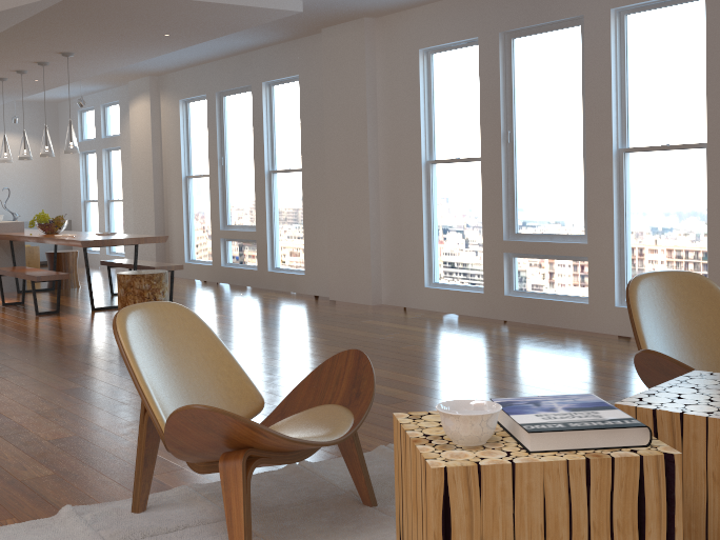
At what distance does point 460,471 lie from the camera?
1.99m

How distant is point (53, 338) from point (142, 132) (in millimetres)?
5908

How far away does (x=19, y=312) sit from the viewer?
9.04 metres

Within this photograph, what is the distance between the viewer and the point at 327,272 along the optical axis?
31.6 ft

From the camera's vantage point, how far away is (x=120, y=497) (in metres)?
3.44

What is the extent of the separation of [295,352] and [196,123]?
6.24 meters

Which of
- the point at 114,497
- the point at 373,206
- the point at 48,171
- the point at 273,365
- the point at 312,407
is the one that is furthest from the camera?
the point at 48,171

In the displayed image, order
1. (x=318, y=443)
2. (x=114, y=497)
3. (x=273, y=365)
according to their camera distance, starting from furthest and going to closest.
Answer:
(x=273, y=365), (x=114, y=497), (x=318, y=443)

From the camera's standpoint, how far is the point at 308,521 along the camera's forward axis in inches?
124

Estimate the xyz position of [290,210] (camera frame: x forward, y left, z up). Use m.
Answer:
(10.25, 0.77, 0.66)

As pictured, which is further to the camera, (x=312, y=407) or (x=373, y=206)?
(x=373, y=206)

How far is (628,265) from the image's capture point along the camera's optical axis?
6.78 m

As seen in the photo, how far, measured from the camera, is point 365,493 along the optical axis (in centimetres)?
325

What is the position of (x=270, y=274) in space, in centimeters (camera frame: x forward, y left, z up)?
(1052, 102, -5)

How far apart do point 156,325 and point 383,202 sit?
577cm

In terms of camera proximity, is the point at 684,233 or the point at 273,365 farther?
the point at 684,233

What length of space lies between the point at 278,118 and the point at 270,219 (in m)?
1.14

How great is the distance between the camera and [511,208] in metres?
7.62

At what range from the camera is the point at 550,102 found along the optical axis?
723 cm

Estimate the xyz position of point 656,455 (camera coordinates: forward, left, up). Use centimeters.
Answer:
(204, -63, -40)

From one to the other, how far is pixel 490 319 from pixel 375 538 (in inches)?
194

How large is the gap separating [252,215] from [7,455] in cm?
702

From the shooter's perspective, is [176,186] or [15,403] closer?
[15,403]
